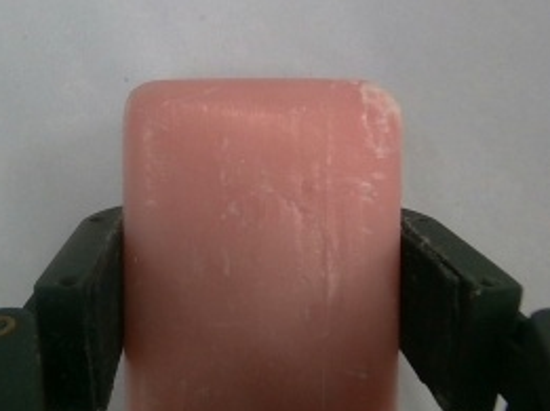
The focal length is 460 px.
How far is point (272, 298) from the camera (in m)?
0.07
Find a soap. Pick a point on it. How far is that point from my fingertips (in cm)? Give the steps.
Where the fingertips would meet: at (254, 243), depth: about 11.2 cm
Soap: at (260, 159), depth: about 7.2 cm
Forward = object depth - fingertip depth = 7.2 - 11.2 = -4.0 cm
Right of the fingertips: about -0.2 cm
Down from the fingertips: about -1.6 cm
Straight-line distance = sqrt(forward^2 + right^2 + down^2) = sqrt((-4.0)^2 + (-0.2)^2 + (-1.6)^2) = 4.3 cm
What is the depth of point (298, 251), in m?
0.07
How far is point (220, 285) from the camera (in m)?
0.07
